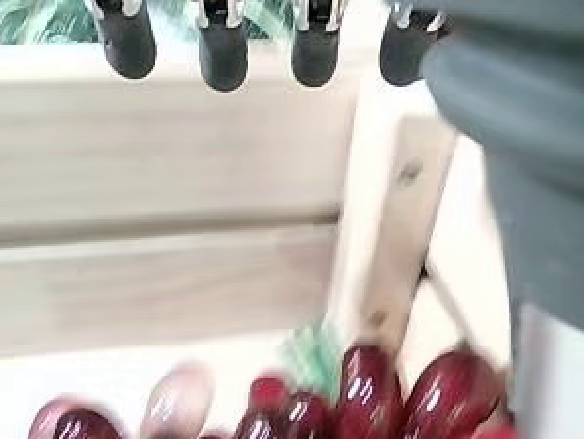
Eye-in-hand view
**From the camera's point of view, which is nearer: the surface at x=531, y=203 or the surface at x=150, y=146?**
surface at x=531, y=203

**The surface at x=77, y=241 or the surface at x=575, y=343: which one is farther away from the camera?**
surface at x=77, y=241

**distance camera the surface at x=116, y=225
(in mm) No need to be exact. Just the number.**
279

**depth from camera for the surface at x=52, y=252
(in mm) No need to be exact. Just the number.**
280

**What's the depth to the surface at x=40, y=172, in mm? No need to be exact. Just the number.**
254

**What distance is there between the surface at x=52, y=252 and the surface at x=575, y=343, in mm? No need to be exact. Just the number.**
254

